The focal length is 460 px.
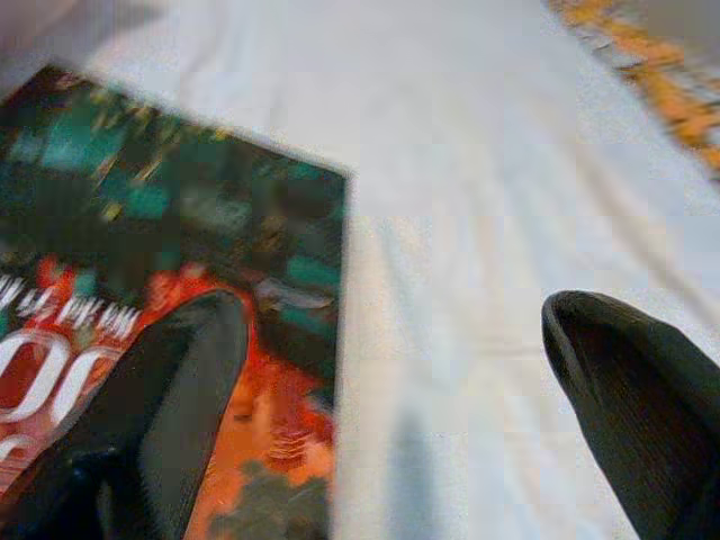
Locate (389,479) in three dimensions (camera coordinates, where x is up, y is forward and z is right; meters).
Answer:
(-0.078, 0.164, 0.010)

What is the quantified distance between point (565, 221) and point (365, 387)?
0.732 ft

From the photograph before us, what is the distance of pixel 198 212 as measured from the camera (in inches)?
7.42

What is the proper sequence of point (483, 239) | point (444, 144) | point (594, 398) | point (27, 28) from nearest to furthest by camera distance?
point (594, 398) < point (27, 28) < point (483, 239) < point (444, 144)

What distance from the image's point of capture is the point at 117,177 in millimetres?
185

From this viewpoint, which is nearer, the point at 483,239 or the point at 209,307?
the point at 209,307

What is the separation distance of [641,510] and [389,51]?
420 mm

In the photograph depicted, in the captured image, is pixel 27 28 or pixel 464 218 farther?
pixel 464 218

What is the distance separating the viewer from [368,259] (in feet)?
0.750

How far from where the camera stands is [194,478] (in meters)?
0.075

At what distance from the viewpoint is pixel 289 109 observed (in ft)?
0.959

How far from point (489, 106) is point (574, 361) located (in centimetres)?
37.6

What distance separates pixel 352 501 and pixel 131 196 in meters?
0.141

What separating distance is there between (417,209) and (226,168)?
11.4 cm

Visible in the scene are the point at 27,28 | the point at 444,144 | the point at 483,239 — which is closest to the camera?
the point at 27,28

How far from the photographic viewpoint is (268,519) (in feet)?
0.437

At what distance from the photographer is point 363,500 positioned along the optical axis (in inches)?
6.15

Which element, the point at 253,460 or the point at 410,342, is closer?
the point at 253,460

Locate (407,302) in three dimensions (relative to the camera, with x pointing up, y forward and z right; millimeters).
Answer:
(-18, 221, 23)

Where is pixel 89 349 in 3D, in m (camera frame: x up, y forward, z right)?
(-0.027, 0.144, -0.086)

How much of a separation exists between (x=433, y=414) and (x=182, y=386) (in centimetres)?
13.9

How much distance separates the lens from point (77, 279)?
0.155m

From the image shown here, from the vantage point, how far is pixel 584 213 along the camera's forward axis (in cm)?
34.8
